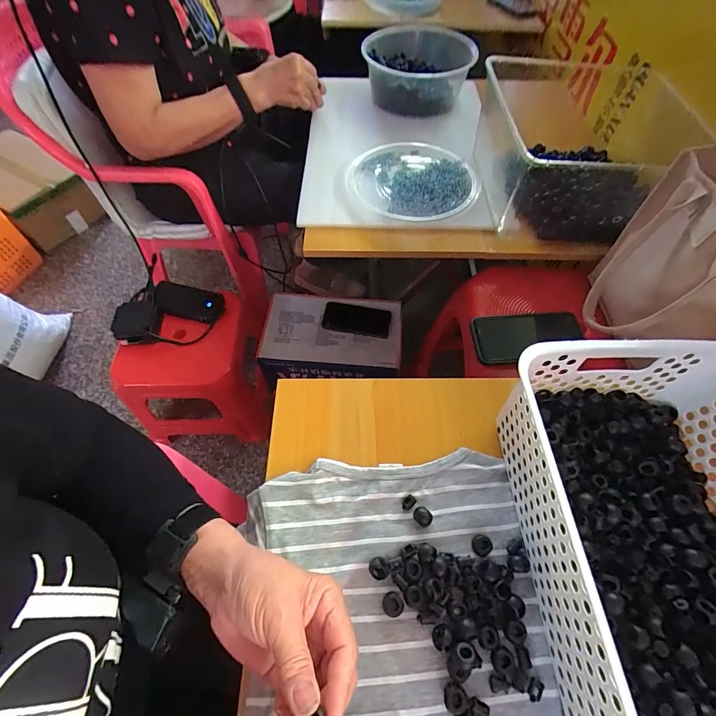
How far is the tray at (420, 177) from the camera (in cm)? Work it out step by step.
Edge pixels: (344, 182), (478, 183)
Actual size parallel to the image plane ≈ 24.5 cm
Size in pixels = √((478 − 344)² + (183 − 182)²) = 134 px
Focal length ≈ 360 px
Distance from the camera = focal length × actual size / size in pixels = 360 × 24.5 / 134 = 65.8 cm
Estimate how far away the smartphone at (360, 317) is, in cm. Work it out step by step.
Edge pixels: (323, 314), (390, 325)
Actual size parallel to the image plane ≈ 16.9 cm
Size in pixels = √((390 − 323)² + (325 − 314)²) = 68 px
Distance from the camera = focal length × actual size / size in pixels = 360 × 16.9 / 68 = 89.5 cm
